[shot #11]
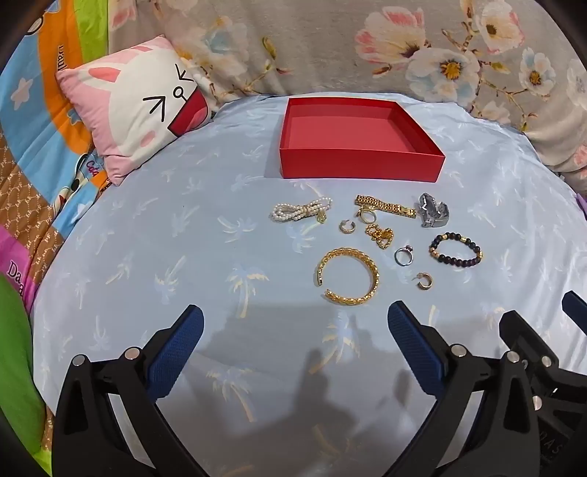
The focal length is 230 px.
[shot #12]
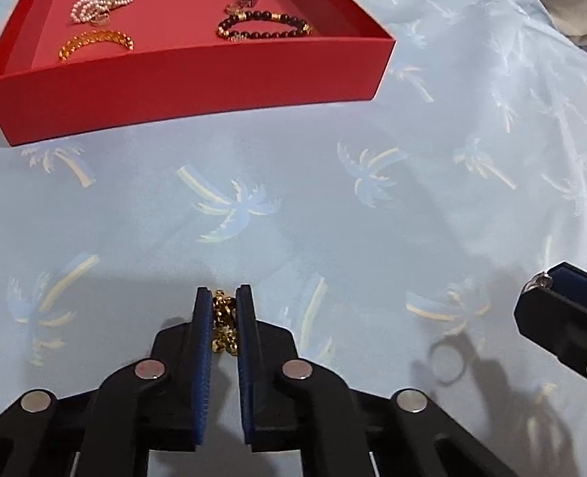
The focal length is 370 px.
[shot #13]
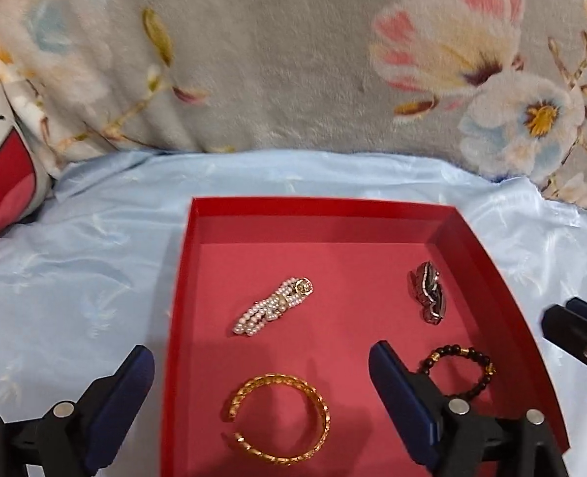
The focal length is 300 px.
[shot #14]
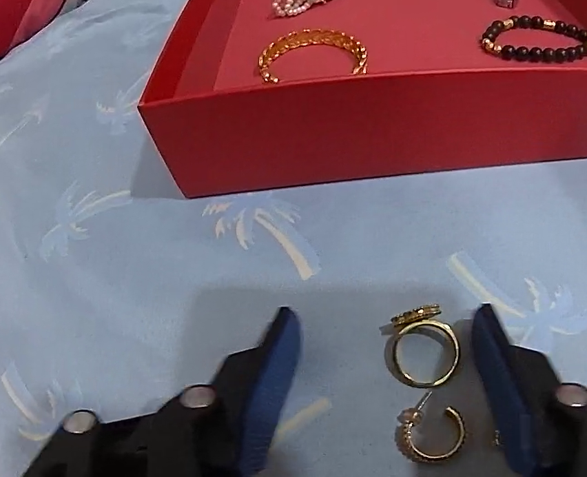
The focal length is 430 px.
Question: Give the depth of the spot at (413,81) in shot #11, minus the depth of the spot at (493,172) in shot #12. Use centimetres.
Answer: 20.0 centimeters

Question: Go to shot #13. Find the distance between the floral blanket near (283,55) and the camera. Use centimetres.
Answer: approximately 27.1 centimeters

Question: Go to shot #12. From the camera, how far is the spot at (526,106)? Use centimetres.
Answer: approximately 29.6 centimeters

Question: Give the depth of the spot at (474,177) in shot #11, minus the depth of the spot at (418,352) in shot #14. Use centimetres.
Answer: 18.1 centimeters

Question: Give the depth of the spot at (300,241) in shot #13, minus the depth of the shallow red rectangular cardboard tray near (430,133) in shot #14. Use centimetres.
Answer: 12.7 centimeters

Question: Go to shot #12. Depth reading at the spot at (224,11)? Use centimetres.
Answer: approximately 27.5 centimeters

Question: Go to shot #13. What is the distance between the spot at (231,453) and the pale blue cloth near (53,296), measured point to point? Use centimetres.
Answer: approximately 18.8 centimeters

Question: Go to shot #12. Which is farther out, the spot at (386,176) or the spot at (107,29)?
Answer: the spot at (107,29)

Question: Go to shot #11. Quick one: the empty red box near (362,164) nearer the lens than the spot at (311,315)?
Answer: no

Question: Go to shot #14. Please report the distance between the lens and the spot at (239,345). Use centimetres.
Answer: approximately 13.2 centimeters

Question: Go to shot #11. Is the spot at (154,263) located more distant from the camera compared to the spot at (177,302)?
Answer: yes

